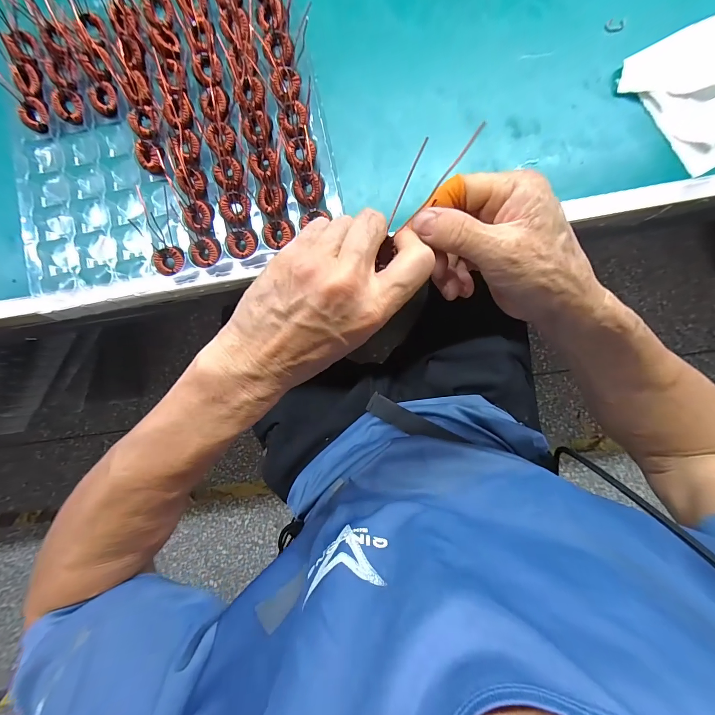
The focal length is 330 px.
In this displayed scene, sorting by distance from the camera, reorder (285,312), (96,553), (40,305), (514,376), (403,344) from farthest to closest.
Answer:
(403,344) → (514,376) → (40,305) → (96,553) → (285,312)

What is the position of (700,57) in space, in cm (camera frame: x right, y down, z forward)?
(29.1, -25.5, 28.4)

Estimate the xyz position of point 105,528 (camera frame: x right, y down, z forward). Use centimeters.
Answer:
(-15.2, 10.3, 19.5)

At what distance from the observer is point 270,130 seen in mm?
293

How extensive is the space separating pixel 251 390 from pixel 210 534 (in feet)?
3.386

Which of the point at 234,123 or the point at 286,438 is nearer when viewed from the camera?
the point at 234,123

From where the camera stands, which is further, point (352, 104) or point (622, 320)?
point (352, 104)

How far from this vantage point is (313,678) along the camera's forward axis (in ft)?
0.552

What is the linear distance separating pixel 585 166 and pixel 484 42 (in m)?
0.148

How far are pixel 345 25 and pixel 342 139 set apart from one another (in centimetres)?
11.6

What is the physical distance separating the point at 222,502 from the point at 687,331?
1.464 m

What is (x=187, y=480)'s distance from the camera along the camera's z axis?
20.9 centimetres

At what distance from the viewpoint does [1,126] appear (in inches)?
14.69

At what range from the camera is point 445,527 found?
250mm

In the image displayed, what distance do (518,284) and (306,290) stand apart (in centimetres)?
12.5

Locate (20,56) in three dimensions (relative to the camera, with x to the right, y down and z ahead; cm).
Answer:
(-31.8, -28.5, 30.0)

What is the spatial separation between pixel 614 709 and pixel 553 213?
0.729ft

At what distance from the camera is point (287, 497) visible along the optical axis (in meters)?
0.420

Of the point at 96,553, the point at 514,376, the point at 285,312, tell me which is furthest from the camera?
the point at 514,376

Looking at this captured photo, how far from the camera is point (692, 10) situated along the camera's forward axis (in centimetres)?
29.5

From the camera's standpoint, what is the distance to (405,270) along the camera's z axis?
0.565 feet

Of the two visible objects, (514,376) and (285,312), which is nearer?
(285,312)

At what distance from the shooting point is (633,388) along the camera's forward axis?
256mm
